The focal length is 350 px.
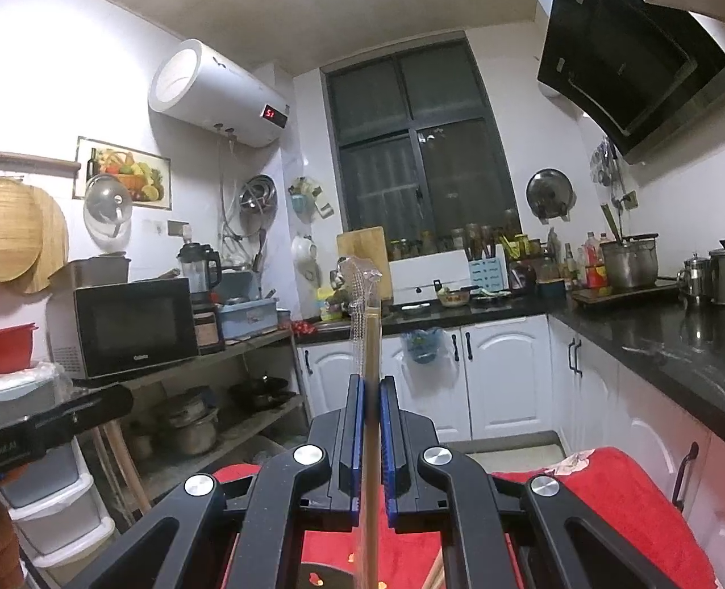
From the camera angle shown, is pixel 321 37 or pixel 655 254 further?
pixel 321 37

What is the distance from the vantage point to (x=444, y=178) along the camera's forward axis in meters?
2.180

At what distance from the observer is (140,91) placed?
130.6 centimetres

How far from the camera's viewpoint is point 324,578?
200 millimetres

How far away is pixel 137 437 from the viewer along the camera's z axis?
101.6 cm

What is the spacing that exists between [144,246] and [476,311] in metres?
1.569

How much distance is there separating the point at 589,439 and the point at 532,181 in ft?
4.986

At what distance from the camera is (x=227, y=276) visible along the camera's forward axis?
1.608 metres

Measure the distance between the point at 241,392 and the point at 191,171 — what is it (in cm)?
121.3

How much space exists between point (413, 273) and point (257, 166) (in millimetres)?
1233

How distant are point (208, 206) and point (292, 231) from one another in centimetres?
55.9

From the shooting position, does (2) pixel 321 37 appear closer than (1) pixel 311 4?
No

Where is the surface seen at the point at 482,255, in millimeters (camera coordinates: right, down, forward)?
(715, -237, 2002)

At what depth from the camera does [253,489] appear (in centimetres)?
6.5

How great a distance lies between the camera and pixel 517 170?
1888mm

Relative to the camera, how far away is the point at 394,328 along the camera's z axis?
1.633 meters

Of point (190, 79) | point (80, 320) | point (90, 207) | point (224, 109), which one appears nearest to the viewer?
point (80, 320)

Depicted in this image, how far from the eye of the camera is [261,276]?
2.116m

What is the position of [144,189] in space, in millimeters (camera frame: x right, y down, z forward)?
(-1042, -501, 1379)

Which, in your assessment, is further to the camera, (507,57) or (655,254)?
(507,57)

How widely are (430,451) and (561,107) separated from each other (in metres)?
2.422

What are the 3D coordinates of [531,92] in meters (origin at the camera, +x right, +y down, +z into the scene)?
(1.090, -1.324, 1.804)

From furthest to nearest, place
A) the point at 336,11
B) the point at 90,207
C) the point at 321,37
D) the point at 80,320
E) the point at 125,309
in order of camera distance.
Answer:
the point at 321,37 > the point at 336,11 > the point at 90,207 > the point at 125,309 > the point at 80,320
